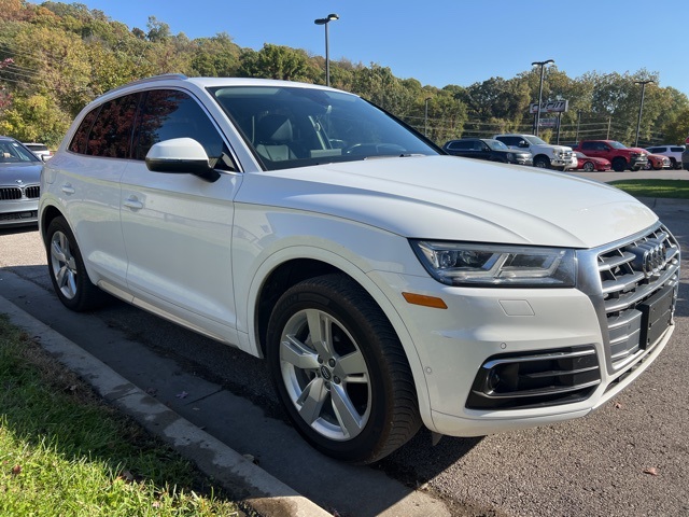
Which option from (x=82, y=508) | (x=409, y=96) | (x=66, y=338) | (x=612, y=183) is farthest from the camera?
(x=409, y=96)

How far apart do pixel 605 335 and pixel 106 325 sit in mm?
3866

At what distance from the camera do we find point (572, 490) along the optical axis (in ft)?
7.50

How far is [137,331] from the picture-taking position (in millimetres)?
4289

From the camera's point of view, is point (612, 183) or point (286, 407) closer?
point (286, 407)

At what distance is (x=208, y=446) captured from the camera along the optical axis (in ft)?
8.24

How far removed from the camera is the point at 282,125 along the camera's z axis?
308 centimetres

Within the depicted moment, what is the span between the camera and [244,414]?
2998mm

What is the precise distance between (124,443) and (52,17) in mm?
88877

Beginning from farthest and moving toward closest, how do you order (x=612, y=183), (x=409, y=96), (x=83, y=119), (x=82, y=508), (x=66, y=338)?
(x=409, y=96) → (x=612, y=183) → (x=83, y=119) → (x=66, y=338) → (x=82, y=508)

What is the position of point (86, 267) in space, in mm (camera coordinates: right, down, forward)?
(-2089, 74, 4223)

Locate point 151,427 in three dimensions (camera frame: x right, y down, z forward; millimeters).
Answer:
(-994, 867, 2682)

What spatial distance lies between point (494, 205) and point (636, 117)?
83719 mm

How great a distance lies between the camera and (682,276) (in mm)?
5418

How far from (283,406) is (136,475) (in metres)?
0.76

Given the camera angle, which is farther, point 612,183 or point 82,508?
point 612,183

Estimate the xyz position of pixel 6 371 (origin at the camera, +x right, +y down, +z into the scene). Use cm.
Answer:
(-201, 67, 310)

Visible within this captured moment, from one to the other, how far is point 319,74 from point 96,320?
61.7 m

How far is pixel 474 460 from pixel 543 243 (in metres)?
1.20

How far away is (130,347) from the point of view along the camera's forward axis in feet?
13.0

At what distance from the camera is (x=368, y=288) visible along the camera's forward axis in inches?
82.3

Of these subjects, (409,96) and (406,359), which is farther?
(409,96)

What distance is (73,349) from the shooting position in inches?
144
